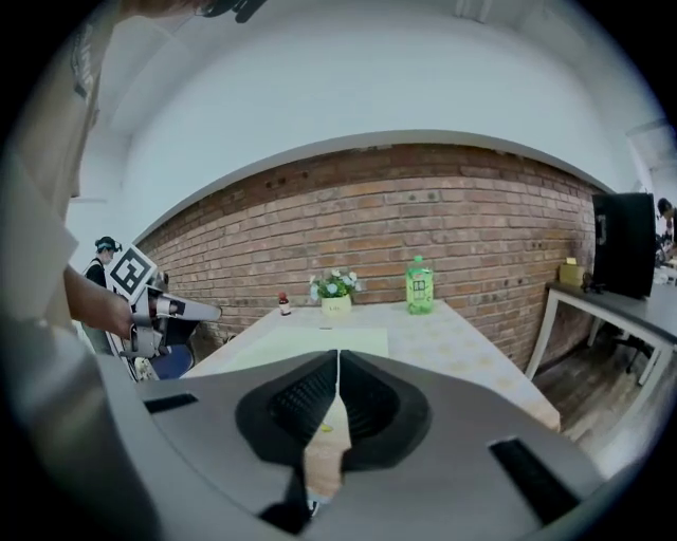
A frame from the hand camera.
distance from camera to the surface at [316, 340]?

0.363 m from the camera.

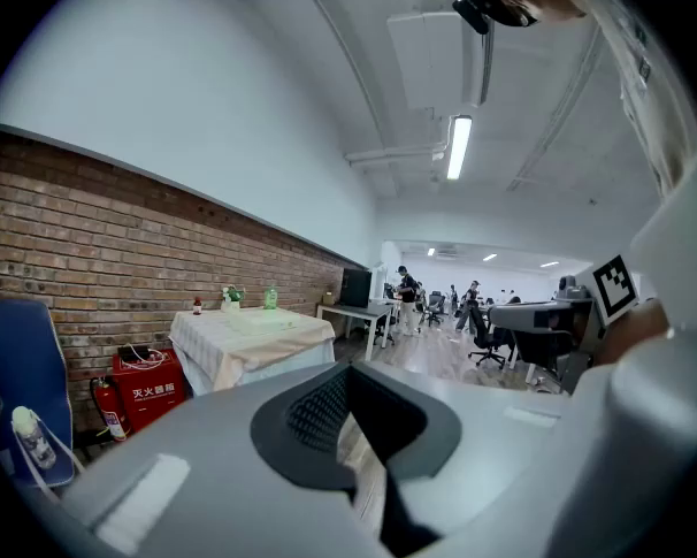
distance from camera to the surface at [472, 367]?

2.177 m from the camera.

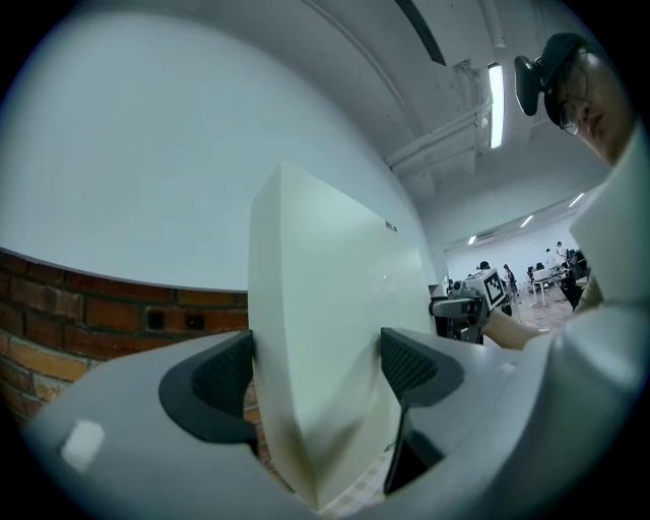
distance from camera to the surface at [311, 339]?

0.065 m from the camera.

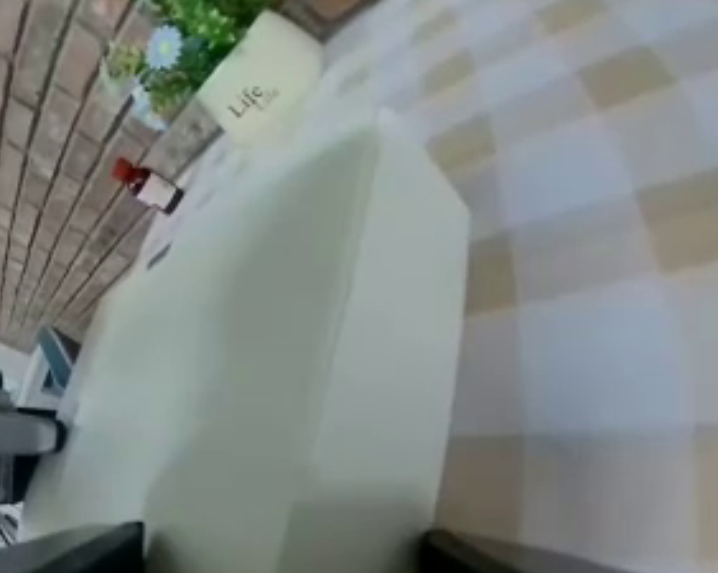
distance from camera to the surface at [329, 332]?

0.077 m from the camera.

